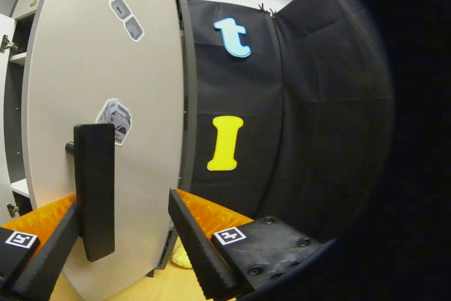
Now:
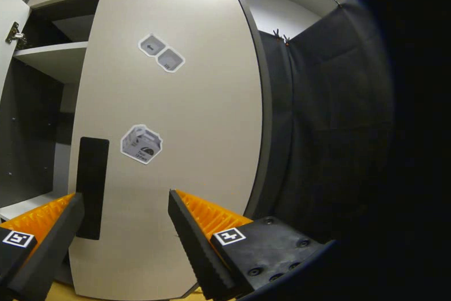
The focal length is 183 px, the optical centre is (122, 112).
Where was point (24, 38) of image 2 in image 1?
[15, 45]
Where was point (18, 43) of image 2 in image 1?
[11, 50]
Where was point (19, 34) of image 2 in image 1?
[10, 43]
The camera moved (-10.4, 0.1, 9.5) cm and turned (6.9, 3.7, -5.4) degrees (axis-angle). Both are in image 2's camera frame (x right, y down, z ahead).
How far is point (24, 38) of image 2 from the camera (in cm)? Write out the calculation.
In image 1: (15, 45)
Lens distortion: too large to triangulate
Estimated depth ≈ 38.0 cm
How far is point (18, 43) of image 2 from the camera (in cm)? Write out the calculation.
In image 1: (11, 50)
Lens distortion: too large to triangulate
Estimated depth ≈ 37.6 cm
